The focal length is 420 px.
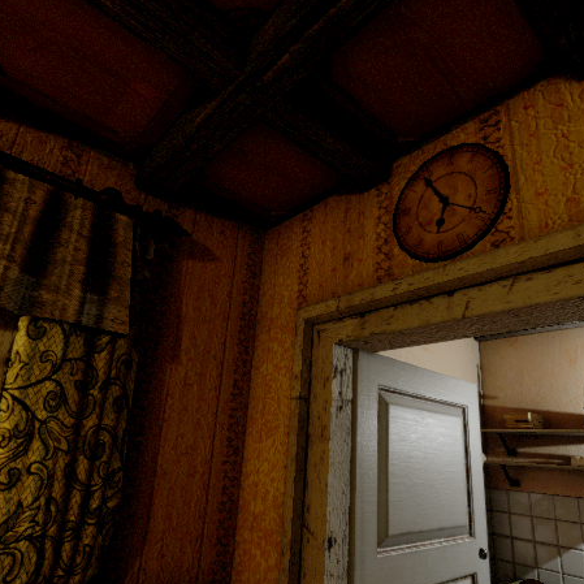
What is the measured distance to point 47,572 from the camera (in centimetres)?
131

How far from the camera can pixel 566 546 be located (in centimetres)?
301

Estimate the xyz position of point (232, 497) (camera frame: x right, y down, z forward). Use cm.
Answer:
(-28, 99, 194)

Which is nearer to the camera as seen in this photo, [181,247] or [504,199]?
[504,199]

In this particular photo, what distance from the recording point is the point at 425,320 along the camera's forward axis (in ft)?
4.78

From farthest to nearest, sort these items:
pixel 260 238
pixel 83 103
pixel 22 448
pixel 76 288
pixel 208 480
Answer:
pixel 260 238, pixel 208 480, pixel 83 103, pixel 76 288, pixel 22 448

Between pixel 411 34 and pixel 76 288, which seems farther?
pixel 76 288

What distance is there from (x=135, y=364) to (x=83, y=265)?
0.43 meters

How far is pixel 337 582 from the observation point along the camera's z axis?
4.88 feet

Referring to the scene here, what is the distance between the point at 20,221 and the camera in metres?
1.44

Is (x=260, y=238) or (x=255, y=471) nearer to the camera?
(x=255, y=471)

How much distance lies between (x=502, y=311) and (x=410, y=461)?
966 millimetres

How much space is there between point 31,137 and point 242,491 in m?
1.80

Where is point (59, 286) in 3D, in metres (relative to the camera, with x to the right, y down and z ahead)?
(-0.81, -0.01, 1.48)

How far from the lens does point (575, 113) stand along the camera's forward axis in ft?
4.24

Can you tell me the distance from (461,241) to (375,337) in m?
0.48

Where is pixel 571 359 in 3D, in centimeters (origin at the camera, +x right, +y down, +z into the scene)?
(233, 57, 339)

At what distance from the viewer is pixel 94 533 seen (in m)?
1.38

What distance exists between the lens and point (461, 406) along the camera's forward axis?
2.32 m

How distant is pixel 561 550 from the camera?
3029mm

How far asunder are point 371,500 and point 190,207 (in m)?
1.63

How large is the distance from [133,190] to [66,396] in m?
0.99

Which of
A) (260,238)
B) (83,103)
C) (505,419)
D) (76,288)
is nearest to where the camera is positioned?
(76,288)
